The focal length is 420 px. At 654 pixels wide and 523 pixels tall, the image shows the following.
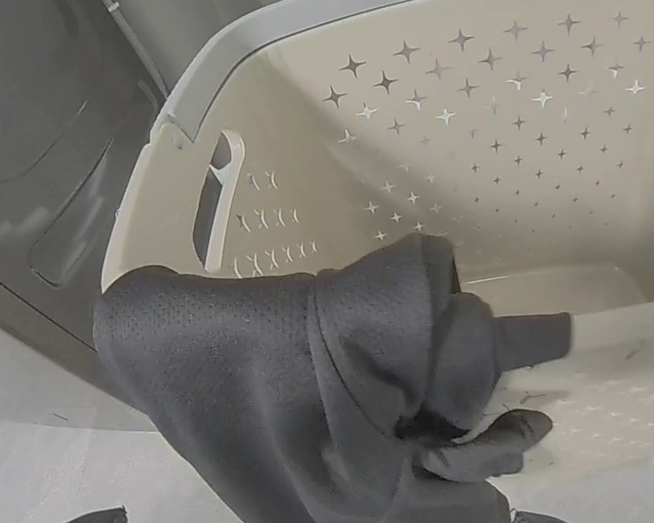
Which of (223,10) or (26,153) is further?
(223,10)

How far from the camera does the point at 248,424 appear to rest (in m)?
0.119

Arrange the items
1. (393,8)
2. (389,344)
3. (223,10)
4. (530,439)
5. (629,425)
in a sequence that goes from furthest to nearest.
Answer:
1. (223,10)
2. (393,8)
3. (629,425)
4. (530,439)
5. (389,344)

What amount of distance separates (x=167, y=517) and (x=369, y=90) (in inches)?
20.01

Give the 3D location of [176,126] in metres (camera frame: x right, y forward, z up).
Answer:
(-0.081, 0.217, 0.076)

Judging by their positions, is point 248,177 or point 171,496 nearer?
point 248,177

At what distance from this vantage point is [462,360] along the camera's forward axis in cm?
10.8

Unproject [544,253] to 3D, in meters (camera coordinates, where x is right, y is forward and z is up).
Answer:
(0.246, 0.443, 0.013)

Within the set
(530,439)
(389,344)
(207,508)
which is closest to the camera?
(389,344)

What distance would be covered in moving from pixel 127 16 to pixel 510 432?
0.658 metres

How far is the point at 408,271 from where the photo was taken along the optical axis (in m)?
0.109

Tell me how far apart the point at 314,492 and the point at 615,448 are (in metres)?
0.278

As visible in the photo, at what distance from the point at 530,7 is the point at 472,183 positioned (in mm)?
165

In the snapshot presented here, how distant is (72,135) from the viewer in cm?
37.5

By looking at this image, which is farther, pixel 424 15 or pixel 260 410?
pixel 424 15

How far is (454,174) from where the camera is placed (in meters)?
0.374

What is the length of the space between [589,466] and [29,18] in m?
0.670

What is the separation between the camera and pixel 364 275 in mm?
109

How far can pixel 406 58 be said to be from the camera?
0.294 metres

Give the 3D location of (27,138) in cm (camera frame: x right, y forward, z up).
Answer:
(-26.8, 32.0, 11.7)

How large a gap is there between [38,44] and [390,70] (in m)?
0.338

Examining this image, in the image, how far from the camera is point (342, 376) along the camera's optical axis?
0.104 metres

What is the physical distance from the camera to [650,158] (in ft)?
1.050
